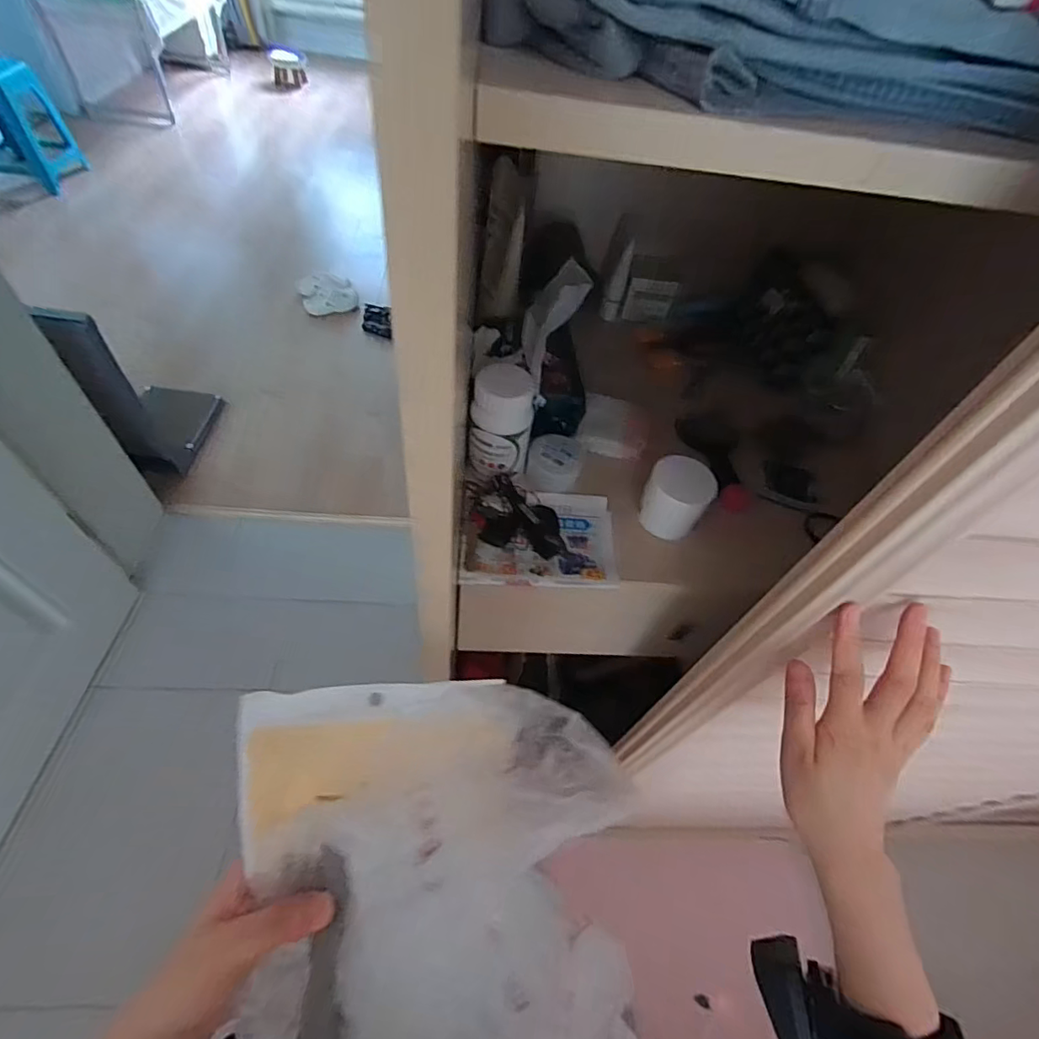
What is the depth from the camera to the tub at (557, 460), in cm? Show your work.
Opposite edges: (554, 434), (554, 492)
True size across the line of sight ≈ 5.9 cm
Apparent size = 492 − 434 = 58 px
Focal length ≈ 520 px
Distance = focal length × true size / apparent size = 520 × 5.9 / 58 = 52.9 cm
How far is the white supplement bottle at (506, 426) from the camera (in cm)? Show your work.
Opposite edges: (506, 361), (493, 476)
True size across the line of sight ≈ 10.9 cm
Apparent size = √((506 − 493)² + (476 − 361)²) = 116 px
Distance = focal length × true size / apparent size = 520 × 10.9 / 116 = 48.9 cm
